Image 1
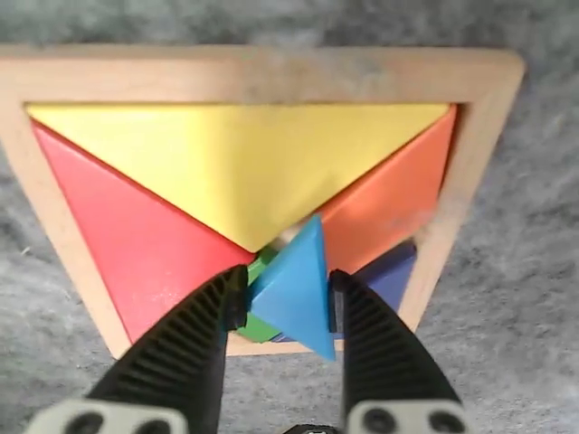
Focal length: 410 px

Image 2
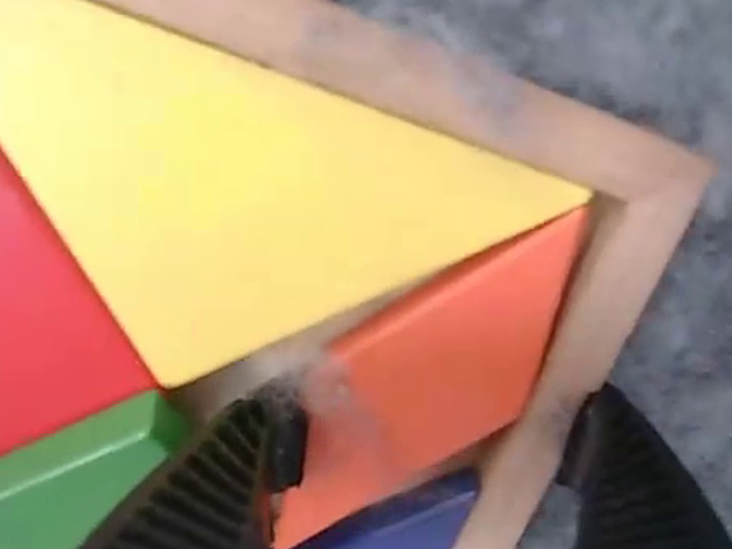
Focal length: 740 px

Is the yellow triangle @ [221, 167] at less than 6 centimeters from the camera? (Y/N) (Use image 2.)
N
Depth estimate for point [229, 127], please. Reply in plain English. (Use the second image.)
Depth: 10.3 centimeters.
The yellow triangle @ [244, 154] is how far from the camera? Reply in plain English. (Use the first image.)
The yellow triangle @ [244, 154] sits about 11.3 centimeters away.
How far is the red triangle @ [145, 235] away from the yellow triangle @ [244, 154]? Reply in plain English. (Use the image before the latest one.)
I'd say 4.5 centimeters.
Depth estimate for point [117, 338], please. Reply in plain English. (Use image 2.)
Roughly 11.6 centimeters from the viewpoint.
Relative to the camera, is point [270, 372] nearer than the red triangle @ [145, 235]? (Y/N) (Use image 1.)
N
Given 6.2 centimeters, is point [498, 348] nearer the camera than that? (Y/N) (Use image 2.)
N
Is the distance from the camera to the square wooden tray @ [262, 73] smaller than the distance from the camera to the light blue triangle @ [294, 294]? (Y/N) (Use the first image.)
Y
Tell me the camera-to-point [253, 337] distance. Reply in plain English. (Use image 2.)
It's 11.6 centimeters away.
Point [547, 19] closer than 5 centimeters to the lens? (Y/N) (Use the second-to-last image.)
N
